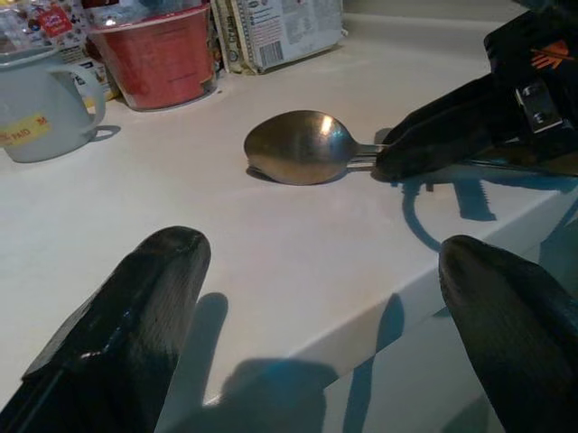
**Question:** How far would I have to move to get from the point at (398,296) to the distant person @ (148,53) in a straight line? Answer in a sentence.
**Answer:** I don't see the distant person anywhere in the frame.

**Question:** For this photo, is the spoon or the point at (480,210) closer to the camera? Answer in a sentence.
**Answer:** It looks like the point at (480,210) is nearer.

